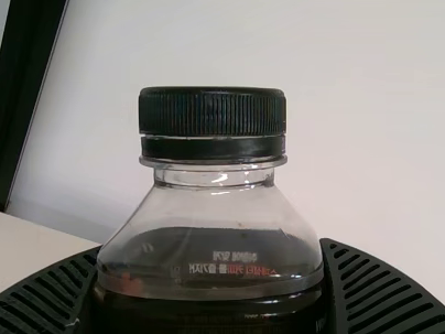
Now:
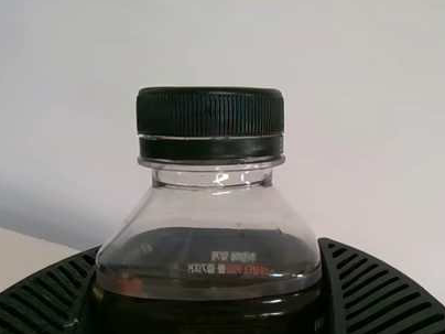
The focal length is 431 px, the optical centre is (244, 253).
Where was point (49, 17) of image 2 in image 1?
[165, 50]
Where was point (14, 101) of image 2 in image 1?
[128, 131]
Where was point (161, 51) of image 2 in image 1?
[270, 75]
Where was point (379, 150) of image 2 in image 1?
out of view
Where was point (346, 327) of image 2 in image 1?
on the gripper
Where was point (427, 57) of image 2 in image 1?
out of view
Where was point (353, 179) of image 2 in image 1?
out of view
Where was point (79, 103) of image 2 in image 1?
hidden
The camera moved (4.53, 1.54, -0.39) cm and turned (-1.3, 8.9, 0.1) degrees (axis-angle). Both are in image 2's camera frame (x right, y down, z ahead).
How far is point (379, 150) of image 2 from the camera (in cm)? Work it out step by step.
In image 1: out of view, so can't triangulate
Estimated depth ≈ 57.6 cm
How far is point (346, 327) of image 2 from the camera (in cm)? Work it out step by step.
In image 1: it moves with the camera, so can't triangulate
Estimated depth ≈ 9.4 cm
